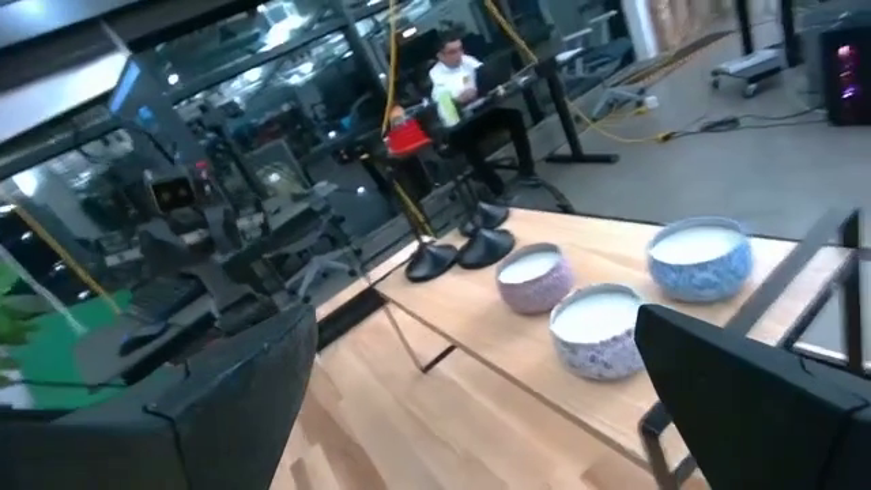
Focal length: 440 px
1. How far is the white candle at (700, 244) displaced sideways from the gripper fingers?
1) right by 16.0 centimeters 2) left by 16.0 centimeters
1) right by 16.0 centimeters
2. would 32 centimeters of forward travel leave the gripper short of the white candle at (700, 244)
1) No 2) Yes
1) No
